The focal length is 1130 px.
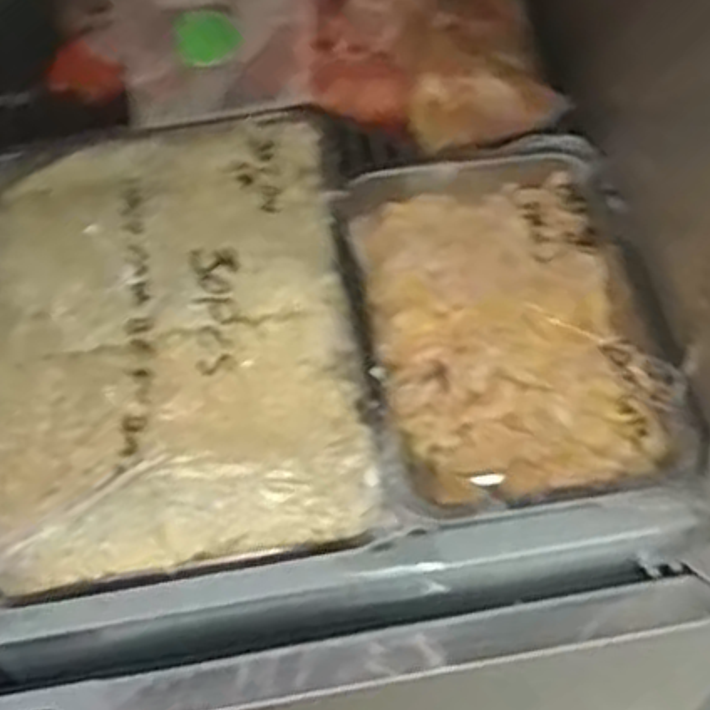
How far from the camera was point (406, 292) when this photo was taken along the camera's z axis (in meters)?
0.82

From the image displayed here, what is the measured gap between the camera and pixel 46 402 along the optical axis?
0.77 meters

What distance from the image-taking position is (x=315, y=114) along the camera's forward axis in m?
0.89

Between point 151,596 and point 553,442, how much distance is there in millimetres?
287

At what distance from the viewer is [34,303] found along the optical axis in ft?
2.58

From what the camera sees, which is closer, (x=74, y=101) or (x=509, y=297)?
(x=509, y=297)

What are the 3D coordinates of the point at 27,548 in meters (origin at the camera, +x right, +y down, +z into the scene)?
(-0.201, 0.120, 0.707)

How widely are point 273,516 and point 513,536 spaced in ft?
0.54

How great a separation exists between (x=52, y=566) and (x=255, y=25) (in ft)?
1.30

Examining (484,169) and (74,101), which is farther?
(74,101)

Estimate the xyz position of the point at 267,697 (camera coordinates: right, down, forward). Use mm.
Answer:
(-61, 237, 776)

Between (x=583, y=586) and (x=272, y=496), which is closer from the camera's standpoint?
(x=272, y=496)

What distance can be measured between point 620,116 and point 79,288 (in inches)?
17.42

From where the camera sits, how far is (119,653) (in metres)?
0.79

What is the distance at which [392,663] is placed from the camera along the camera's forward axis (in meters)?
0.79

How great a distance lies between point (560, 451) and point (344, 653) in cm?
21.1

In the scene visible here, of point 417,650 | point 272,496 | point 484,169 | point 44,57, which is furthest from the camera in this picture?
point 44,57

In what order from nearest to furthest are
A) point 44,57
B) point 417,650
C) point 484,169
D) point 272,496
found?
point 272,496 → point 417,650 → point 484,169 → point 44,57

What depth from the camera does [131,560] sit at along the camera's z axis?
703 mm

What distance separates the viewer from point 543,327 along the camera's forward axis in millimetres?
806

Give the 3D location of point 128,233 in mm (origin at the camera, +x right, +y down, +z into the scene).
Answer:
(-158, -84, 811)

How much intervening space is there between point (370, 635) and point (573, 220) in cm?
34.4

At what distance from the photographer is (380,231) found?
2.781 feet
